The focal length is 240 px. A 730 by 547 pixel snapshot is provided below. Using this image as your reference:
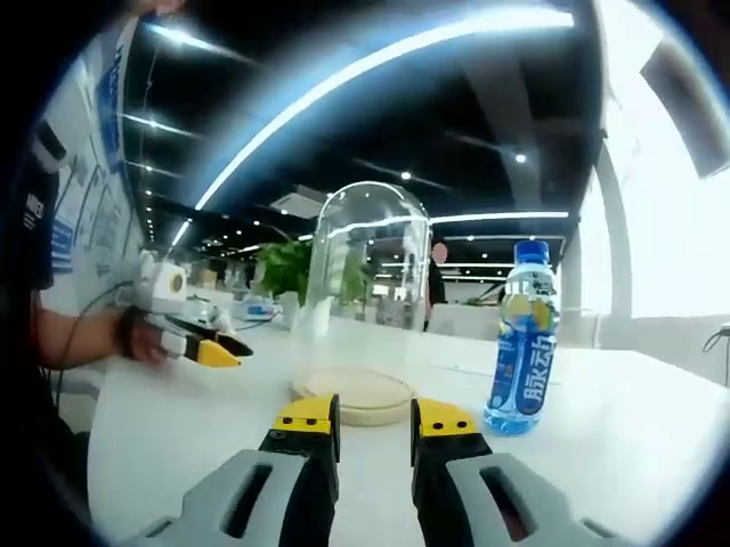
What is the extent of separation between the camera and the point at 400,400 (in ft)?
0.82

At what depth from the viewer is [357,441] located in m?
0.18

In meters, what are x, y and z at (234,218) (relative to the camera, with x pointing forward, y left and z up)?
(4.530, 3.084, 1.374)

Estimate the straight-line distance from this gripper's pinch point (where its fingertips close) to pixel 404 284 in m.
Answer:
0.15

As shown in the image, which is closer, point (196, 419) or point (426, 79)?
point (196, 419)

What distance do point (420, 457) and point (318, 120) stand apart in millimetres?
3061

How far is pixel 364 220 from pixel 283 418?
215mm

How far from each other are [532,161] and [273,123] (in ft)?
10.50

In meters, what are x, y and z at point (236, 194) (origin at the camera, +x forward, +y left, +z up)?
(3.812, 2.611, 1.636)

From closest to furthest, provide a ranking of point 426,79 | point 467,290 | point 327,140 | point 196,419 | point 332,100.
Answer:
point 196,419 < point 426,79 < point 332,100 < point 327,140 < point 467,290

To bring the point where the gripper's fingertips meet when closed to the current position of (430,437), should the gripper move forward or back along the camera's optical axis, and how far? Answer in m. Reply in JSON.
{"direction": "back", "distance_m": 0.058}

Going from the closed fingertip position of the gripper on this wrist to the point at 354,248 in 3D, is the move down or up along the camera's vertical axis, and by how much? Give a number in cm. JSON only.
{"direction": "up", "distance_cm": 9.0}

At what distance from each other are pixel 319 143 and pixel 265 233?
271.8 cm

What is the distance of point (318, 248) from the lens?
27.5cm

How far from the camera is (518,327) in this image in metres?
0.21

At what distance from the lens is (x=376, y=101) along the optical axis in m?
2.04

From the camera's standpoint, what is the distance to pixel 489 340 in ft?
3.46

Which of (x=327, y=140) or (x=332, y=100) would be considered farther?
(x=327, y=140)

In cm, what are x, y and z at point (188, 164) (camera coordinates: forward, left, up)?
(276.1, 309.2, 193.2)

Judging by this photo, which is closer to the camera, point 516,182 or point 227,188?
point 516,182

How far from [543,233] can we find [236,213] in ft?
21.42

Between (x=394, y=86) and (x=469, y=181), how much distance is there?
1.87 meters

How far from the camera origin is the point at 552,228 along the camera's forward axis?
12.570 feet

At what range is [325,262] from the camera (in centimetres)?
26.8

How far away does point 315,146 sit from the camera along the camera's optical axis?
9.157 ft

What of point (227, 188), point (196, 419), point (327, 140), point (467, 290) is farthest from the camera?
point (467, 290)

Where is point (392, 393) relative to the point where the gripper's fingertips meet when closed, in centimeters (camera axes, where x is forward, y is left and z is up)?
(14.4, -1.1, -8.3)
